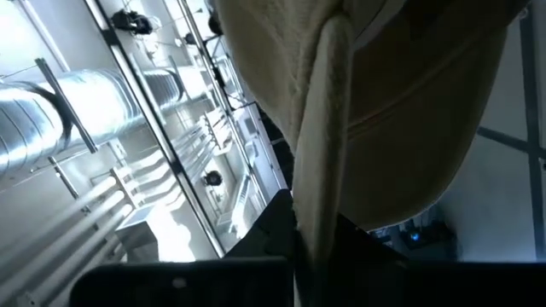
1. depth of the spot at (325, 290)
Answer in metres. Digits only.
0.066
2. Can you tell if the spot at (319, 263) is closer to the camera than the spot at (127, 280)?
No.
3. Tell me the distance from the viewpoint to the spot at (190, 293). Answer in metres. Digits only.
0.036
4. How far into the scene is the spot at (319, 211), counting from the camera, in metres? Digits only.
0.067
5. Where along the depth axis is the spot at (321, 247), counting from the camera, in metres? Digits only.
0.068
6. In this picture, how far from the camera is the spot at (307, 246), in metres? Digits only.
0.071
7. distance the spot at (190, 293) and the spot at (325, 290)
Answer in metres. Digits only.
0.040
